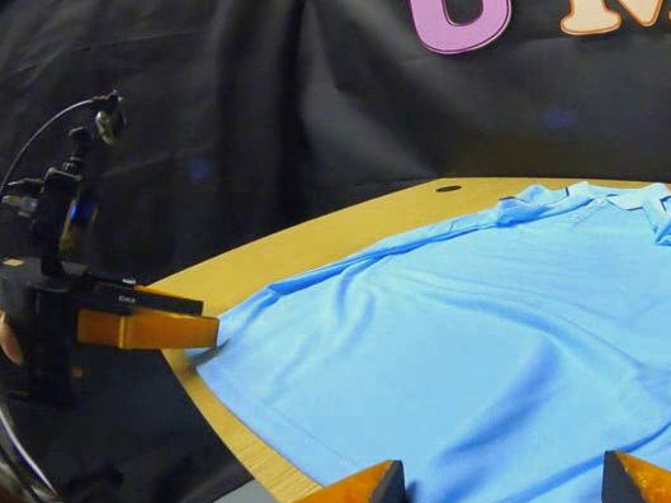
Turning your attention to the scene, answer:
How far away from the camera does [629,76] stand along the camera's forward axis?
20.93 inches

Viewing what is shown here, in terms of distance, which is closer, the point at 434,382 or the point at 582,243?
the point at 434,382

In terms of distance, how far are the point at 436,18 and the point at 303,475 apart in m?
0.975

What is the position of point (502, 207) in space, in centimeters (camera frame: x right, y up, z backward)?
(20.1, 6.5, -46.5)

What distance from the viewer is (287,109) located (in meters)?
1.077

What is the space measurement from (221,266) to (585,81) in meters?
0.734

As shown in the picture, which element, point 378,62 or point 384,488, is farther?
point 378,62

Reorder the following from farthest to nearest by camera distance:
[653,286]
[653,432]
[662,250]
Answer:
[662,250]
[653,286]
[653,432]

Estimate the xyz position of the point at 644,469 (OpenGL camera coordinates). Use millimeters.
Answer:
(92, -81, -83)

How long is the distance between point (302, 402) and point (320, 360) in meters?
0.046

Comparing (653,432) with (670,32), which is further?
(670,32)

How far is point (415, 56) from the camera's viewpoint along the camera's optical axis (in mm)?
868

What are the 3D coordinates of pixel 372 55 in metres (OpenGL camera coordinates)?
(0.043, 0.579, -0.958)

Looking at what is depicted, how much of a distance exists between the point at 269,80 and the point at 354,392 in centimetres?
100.7

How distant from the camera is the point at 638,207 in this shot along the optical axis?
0.425 m

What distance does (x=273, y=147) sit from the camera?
105.0cm

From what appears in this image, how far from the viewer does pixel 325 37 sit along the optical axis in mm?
1036

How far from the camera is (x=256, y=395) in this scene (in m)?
0.244

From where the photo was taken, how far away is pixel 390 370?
9.05 inches

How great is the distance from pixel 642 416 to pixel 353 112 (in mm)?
1072

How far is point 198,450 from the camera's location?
3.091 feet

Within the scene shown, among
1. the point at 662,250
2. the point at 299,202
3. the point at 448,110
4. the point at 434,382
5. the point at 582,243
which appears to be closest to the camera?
the point at 434,382

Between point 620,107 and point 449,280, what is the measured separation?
0.578 m
